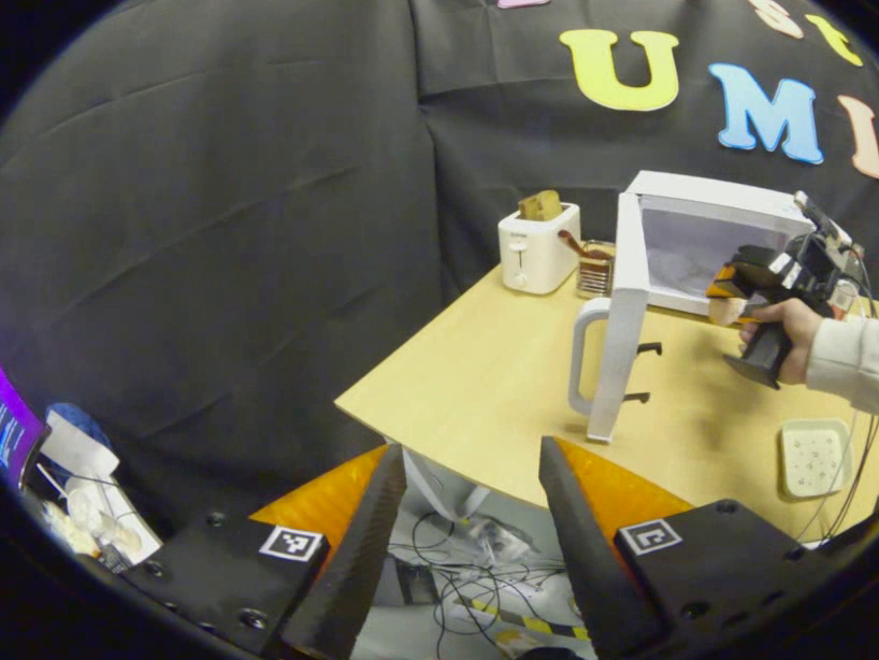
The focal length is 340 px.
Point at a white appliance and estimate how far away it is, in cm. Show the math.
Pixel: (537, 255)
Edges: (499, 253), (570, 247)
Size in pixels = sqrt((570 - 499)**2 + (253 - 247)**2) = 71 px
Actual size ~ 16.2 cm
Distance = focal length * actual size / size in pixels = 340 * 16.2 / 71 = 77.6 cm
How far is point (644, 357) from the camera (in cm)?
53.6
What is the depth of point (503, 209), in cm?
112.0
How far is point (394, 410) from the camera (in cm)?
52.6
